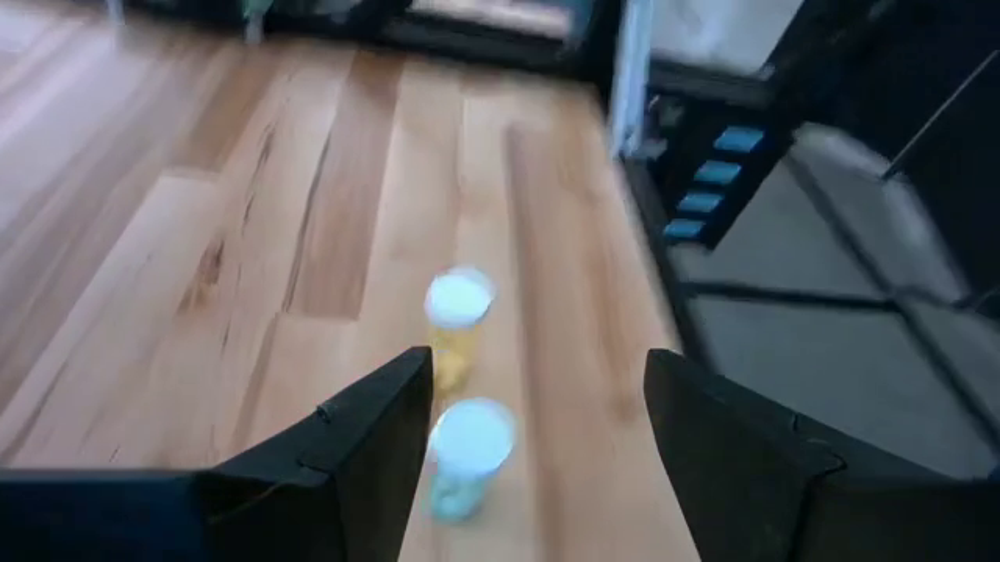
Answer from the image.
(1) Image question: is the teal bottle at (x=467, y=453) up or down from the yellow bottle at (x=458, y=319)?
Solution: Down.
(2) In terms of horizontal position, is the yellow bottle at (x=458, y=319) to the right of the gripper? Return a boolean.
Solution: False
(3) If the goal is alignment with the teal bottle at (x=467, y=453), is the correct sideways move for the gripper right or left?
Solution: Left.
